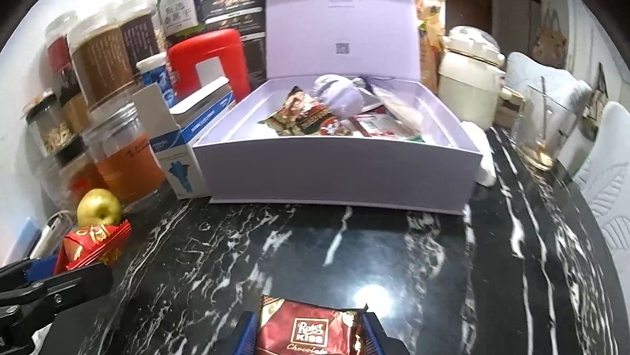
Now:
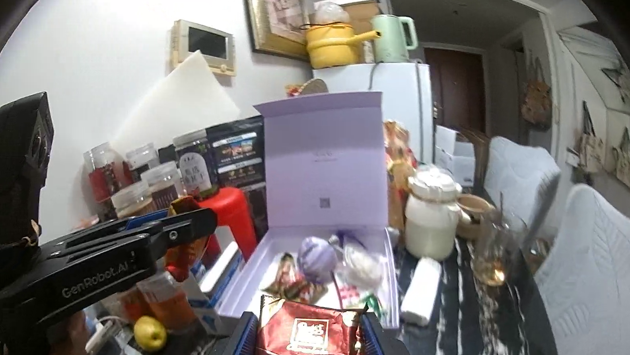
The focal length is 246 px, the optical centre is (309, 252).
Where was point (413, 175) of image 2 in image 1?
[446, 35]
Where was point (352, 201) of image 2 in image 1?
[377, 48]
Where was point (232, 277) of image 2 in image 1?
[218, 114]
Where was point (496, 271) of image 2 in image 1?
[543, 155]
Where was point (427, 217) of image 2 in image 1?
[469, 74]
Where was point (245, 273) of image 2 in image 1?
[236, 112]
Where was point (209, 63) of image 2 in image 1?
out of view
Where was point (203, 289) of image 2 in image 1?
[173, 111]
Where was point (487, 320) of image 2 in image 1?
[549, 200]
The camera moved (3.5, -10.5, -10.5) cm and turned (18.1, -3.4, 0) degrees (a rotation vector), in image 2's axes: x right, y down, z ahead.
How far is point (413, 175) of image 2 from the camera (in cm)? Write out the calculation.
Same point in image 1: (446, 35)
Lens distortion: too large to triangulate
Depth by eye ≈ 38.4 cm
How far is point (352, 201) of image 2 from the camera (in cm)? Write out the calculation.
Same point in image 1: (377, 48)
Lens distortion: too large to triangulate
Depth by eye ≈ 41.9 cm
